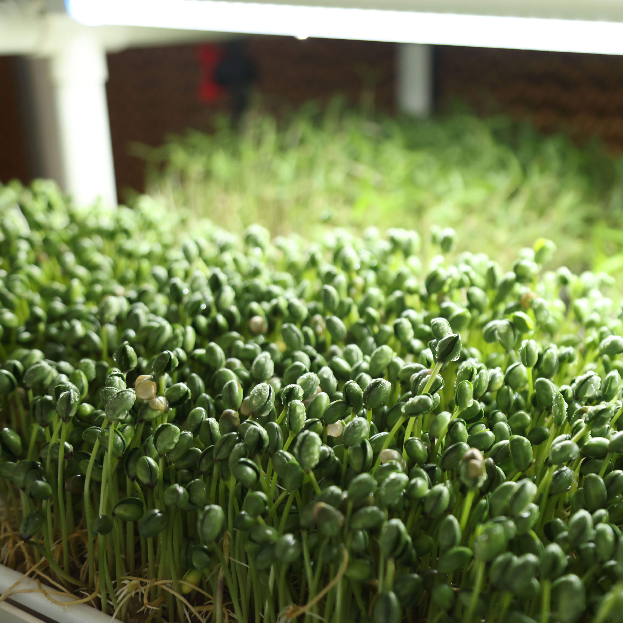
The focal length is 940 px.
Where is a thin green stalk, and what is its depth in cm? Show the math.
Pixel: (60, 496)
Edges: (63, 422), (65, 572)
Size in pixels = √((65 - 63)² + (572 - 422)²) = 150 px
Actual size ≈ 6.2 cm
Distance from the camera = focal length × actual size / size in pixels = 940 × 6.2 / 150 = 38.9 cm
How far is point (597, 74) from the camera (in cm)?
75.0
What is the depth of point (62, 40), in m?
0.51
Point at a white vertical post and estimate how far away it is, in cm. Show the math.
Pixel: (83, 118)
Edges: (75, 33), (92, 202)
Size in pixels = √((92 - 75)² + (202 - 33)²) = 170 px
Actual size ≈ 9.6 cm
Distance from the camera = focal length × actual size / size in pixels = 940 × 9.6 / 170 = 53.1 cm
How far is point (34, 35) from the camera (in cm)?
49.5
